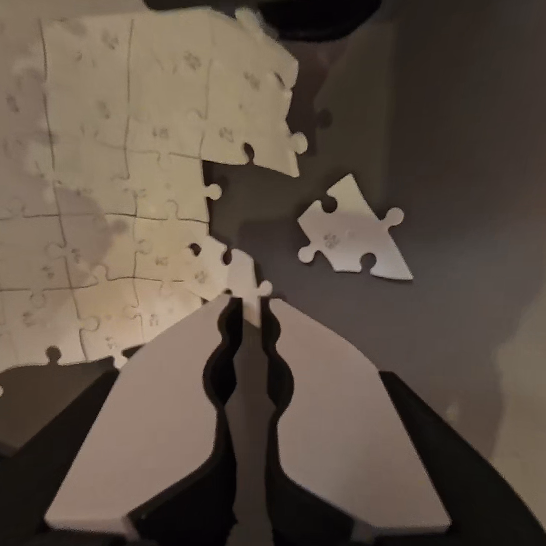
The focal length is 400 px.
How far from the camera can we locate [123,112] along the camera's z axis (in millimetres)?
130

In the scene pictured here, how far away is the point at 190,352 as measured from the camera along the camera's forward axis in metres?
0.097

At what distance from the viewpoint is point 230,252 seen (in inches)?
6.32

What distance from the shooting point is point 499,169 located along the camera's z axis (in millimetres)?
134

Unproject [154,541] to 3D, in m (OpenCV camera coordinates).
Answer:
(-0.018, 0.040, 0.053)

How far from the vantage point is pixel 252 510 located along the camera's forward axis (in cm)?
15.9

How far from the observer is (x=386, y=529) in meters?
0.058

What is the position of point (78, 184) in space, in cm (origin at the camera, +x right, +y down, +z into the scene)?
(-6.7, -2.8, 14.0)

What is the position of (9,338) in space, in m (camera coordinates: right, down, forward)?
(-0.090, 0.023, 0.130)

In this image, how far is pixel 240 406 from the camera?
6.33 inches

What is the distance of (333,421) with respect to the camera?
7.8 centimetres

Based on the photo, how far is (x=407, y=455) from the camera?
7.1 centimetres
